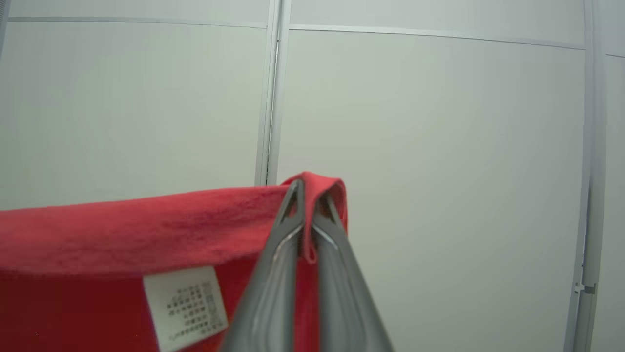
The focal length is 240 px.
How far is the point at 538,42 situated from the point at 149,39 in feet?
4.436

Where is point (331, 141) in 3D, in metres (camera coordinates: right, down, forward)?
(0.066, -0.104, 0.792)

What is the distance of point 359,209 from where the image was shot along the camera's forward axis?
77.3cm

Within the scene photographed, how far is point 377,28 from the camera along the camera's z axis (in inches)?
31.90

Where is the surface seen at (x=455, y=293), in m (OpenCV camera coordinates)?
(0.458, 0.384, 0.746)

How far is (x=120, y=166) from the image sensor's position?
2.567 ft

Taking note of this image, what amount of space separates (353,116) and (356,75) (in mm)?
139

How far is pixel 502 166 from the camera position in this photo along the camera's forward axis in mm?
769

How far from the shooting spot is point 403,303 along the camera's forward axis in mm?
751

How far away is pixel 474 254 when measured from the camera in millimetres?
752

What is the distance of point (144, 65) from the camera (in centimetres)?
80.1

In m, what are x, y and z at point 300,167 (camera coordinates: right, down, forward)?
(-0.037, -0.015, 0.785)

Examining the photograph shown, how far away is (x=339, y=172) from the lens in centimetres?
78.0

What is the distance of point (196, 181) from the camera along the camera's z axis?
2.548ft

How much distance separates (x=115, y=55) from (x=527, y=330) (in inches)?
65.25

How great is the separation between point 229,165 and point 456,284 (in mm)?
823

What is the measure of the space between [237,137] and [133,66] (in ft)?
1.463

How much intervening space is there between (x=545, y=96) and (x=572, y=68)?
0.155 m
